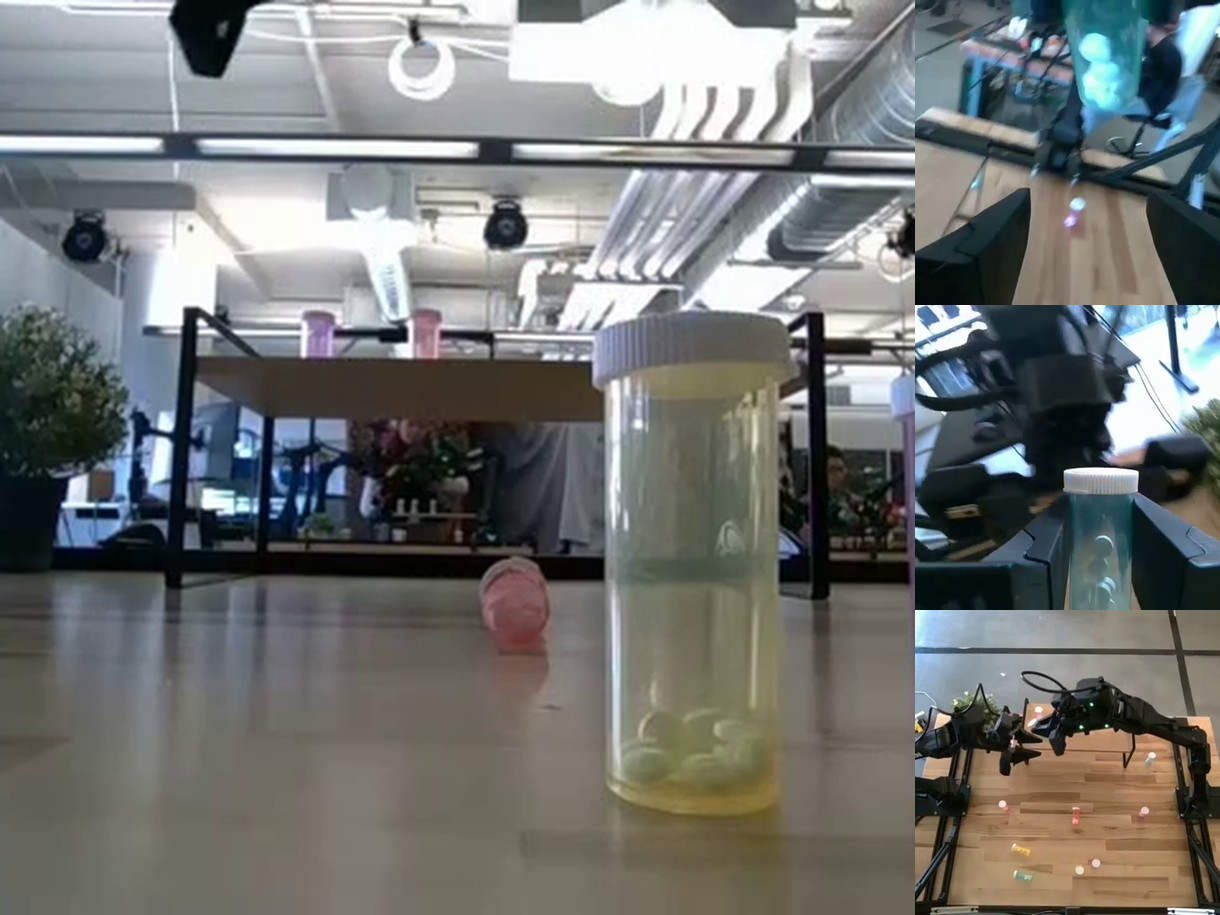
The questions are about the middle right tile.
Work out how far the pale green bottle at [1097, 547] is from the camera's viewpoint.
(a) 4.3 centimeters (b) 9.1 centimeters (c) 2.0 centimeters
(b) 9.1 centimeters
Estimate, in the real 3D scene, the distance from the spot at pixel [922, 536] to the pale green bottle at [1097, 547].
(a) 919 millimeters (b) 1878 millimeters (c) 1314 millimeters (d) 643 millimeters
(d) 643 millimeters
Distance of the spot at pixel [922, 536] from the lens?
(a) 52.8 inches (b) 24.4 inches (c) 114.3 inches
(b) 24.4 inches
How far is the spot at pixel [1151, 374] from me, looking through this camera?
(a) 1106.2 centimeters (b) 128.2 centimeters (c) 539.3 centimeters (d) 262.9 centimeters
(d) 262.9 centimeters
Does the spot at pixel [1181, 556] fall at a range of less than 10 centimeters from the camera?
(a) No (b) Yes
(b) Yes
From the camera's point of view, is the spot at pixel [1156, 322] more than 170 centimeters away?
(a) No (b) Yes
(b) Yes
